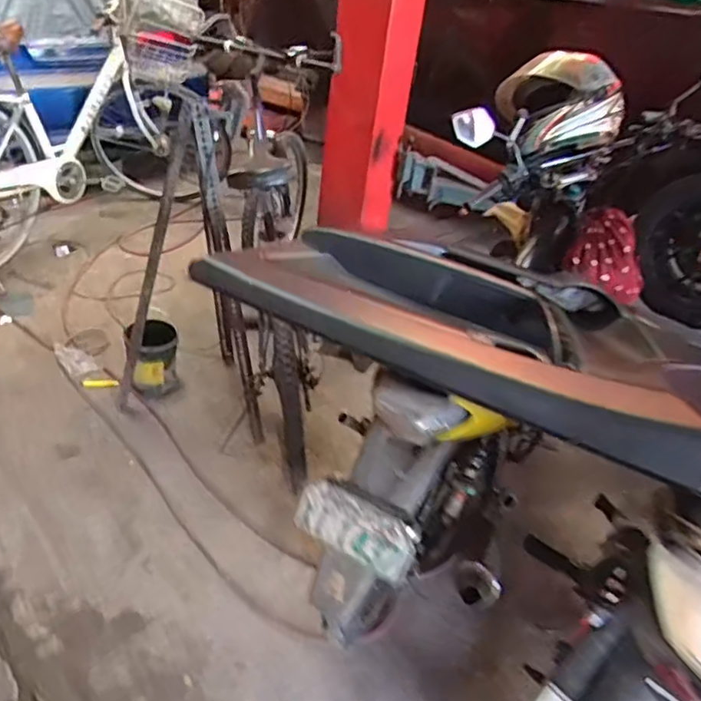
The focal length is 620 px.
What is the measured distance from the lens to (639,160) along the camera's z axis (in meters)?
1.709

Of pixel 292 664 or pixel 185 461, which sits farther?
pixel 185 461

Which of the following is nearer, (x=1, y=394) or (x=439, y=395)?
(x=439, y=395)

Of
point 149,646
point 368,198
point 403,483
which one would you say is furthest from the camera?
point 368,198

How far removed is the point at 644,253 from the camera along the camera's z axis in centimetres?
248.1

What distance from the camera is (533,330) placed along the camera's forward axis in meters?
1.095

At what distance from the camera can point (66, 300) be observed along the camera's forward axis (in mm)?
2495

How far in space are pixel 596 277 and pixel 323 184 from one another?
4.912ft

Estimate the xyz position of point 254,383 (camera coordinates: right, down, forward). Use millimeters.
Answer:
(-292, 101, 1862)

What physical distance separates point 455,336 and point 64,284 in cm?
213.3

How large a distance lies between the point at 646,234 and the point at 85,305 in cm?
222.9

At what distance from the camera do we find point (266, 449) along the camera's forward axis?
6.455 ft

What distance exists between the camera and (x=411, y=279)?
3.935ft

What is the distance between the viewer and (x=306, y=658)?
4.802ft

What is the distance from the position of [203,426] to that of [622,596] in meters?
1.347

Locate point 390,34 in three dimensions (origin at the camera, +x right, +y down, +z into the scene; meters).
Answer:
(0.142, -1.129, 2.229)

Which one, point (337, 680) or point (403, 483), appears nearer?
point (403, 483)

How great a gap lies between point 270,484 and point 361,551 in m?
1.009

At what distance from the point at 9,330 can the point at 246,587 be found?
1.395 meters

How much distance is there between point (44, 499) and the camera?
1754mm

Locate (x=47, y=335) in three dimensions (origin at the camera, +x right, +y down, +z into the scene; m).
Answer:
(-1.127, -0.057, 2.274)

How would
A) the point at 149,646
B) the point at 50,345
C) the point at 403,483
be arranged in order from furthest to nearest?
the point at 50,345, the point at 149,646, the point at 403,483

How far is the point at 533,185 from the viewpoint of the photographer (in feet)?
5.292
